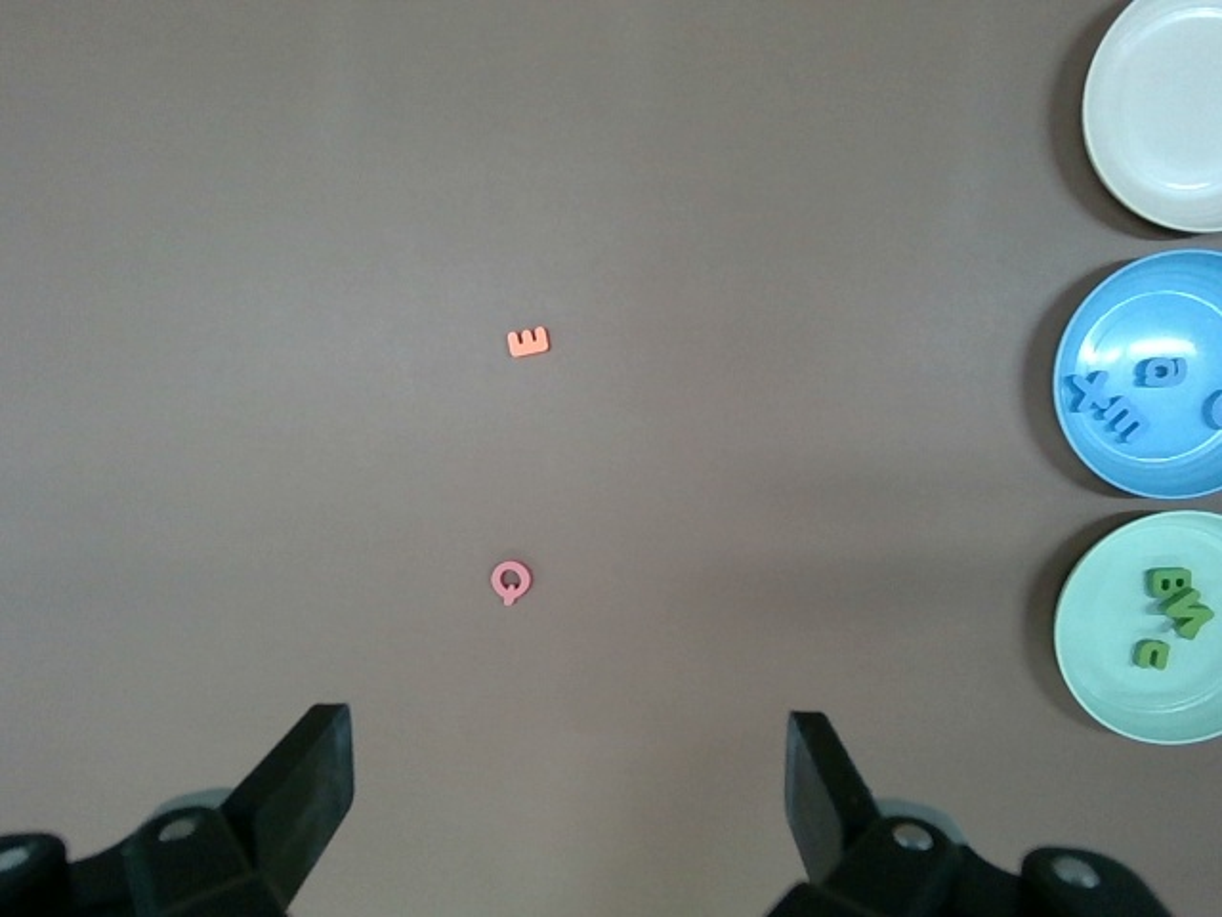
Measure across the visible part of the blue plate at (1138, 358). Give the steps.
True span ≈ 18.5 cm
Edge pixels: (1137, 262), (1137, 493)
Span in the image = 493 − 262 = 231 px
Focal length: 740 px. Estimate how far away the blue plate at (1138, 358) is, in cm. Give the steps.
Distance from the camera = focal length × true span ÷ span in the image = 740 × 18.5 ÷ 231 = 59.3 cm
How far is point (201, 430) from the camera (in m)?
0.639
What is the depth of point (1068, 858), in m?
0.097
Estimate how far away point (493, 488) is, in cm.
63.6
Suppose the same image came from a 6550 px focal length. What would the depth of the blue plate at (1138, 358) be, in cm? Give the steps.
Distance from the camera = focal length × true span ÷ span in the image = 6550 × 18.5 ÷ 231 = 524.6 cm
